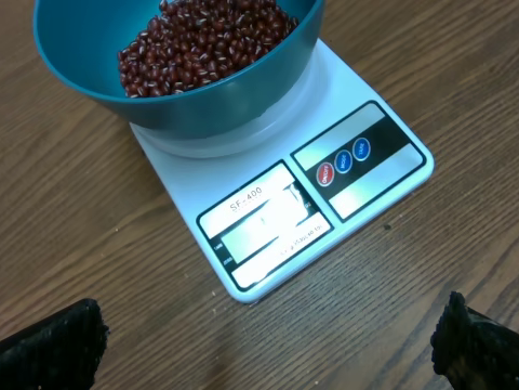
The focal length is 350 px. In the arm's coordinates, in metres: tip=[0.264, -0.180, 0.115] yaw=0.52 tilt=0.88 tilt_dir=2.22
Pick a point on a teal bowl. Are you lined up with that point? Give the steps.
Teal bowl: at (84, 28)
Going straight down, the gripper lands at: (306, 337)
Error right in the image ≈ -0.131 m
Error up in the image ≈ 0.180 m
Image right, in the arm's axes = (cos(yaw), sin(yaw)) = (cos(0.52), sin(0.52)) = (0.868, 0.497)
Image up, in the arm's axes = (-sin(yaw), cos(yaw)) = (-0.497, 0.868)
Move = error right * image right + error up * image up = -0.131 * (0.868, 0.497) + 0.180 * (-0.497, 0.868) = (-0.203, 0.091) m
Goal = tip + move = (0.264, -0.180) + (-0.203, 0.091) = (0.061, -0.089) m
Distance to move = sqrt((-0.203)^2 + 0.091^2) = 0.222 m
Lined up (within 0.02 m)? 0.222 >= 0.02, so no
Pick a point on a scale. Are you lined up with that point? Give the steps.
Scale: at (279, 184)
Going straight down, the gripper lands at: (306, 337)
Error right in the image ≈ -0.013 m
Error up in the image ≈ 0.089 m
Image right, in the arm's axes = (cos(yaw), sin(yaw)) = (cos(0.52), sin(0.52)) = (0.868, 0.497)
Image up, in the arm's axes = (-sin(yaw), cos(yaw)) = (-0.497, 0.868)
Move = error right * image right + error up * image up = -0.013 * (0.868, 0.497) + 0.089 * (-0.497, 0.868) = (-0.056, 0.071) m
Goal = tip + move = (0.264, -0.180) + (-0.056, 0.071) = (0.208, -0.109) m
Distance to move = sqrt((-0.056)^2 + 0.071^2) = 0.090 m
Lined up (within 0.02 m)? 0.090 >= 0.02, so no
